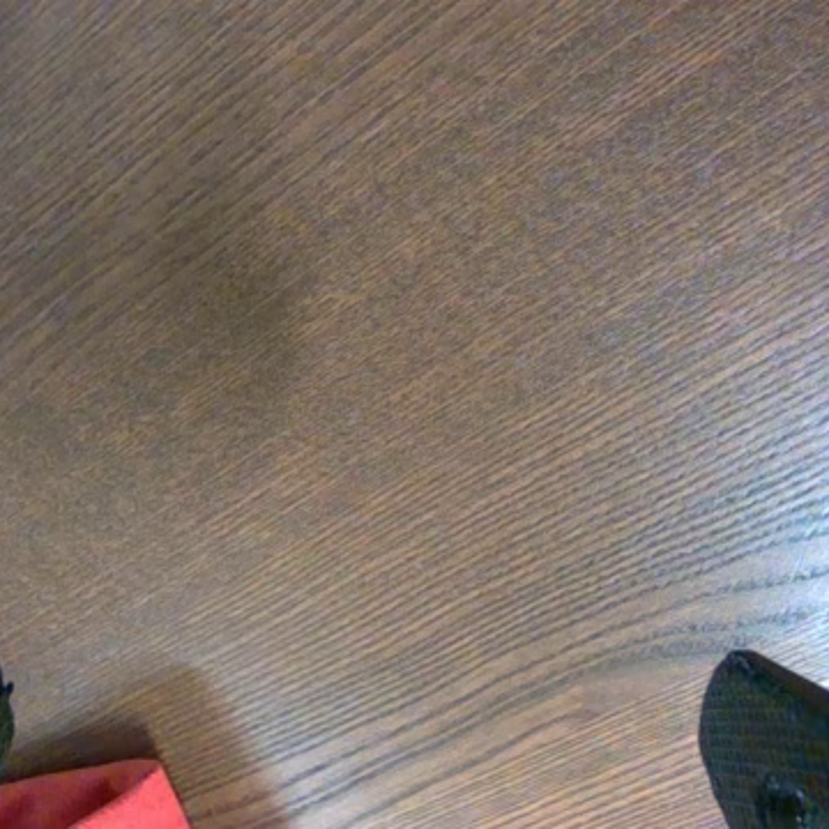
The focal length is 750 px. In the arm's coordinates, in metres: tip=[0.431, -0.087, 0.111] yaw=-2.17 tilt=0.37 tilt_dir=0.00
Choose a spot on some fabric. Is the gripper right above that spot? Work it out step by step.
Fabric: pixel (118, 795)
Spot straight below the gripper: (446, 484)
Error right in the picture ≈ -0.100 m
Error up in the picture ≈ -0.105 m
Picture right, in the arm's axes = (cos(yaw), sin(yaw)) = (cos(-2.17), sin(-2.17)) = (-0.564, -0.826)
Picture up, in the arm's axes = (-sin(yaw), cos(yaw)) = (0.826, -0.564)
Move = error right × picture right + error up × picture up = -0.100 × (-0.564, -0.826) + (-0.105) × (0.826, -0.564) = (-0.030, 0.142) m
Target = tip + move = (0.431, -0.087) + (-0.030, 0.142) = (0.401, 0.055) m
Distance to move = √((-0.030)² + 0.142²) = 0.145 m
Lined up (within 0.02 m)? 0.145 ≥ 0.02, so no
